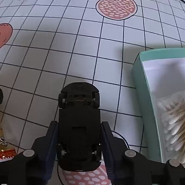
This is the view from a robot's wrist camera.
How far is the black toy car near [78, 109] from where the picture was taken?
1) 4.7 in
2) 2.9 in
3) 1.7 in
1

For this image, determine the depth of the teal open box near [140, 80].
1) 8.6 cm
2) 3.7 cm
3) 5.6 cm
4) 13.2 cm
4

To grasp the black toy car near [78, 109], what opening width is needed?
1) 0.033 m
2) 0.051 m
1

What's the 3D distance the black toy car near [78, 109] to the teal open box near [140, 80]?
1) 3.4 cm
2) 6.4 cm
2

